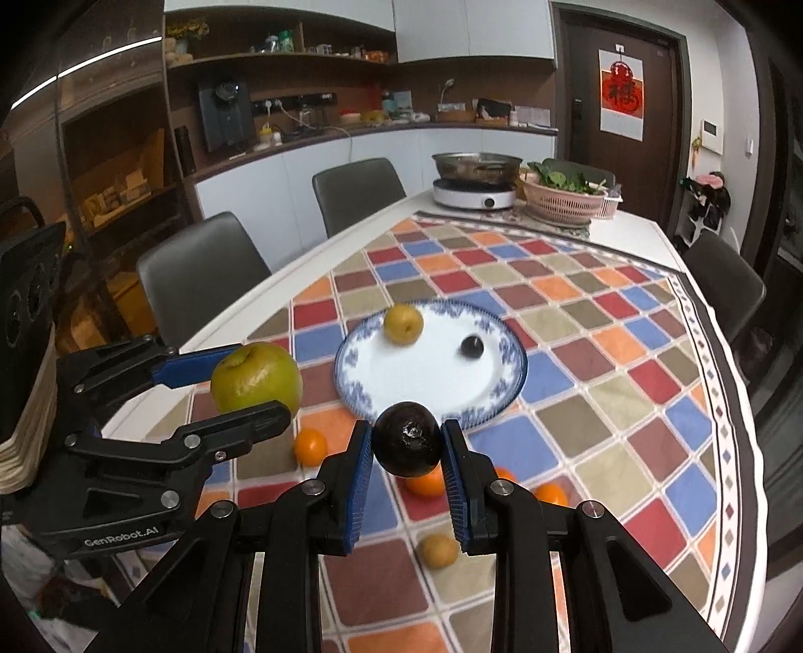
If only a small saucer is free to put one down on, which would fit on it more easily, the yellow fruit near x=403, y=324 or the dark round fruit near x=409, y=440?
the dark round fruit
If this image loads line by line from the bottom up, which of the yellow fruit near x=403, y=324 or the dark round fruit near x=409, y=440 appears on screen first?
the dark round fruit
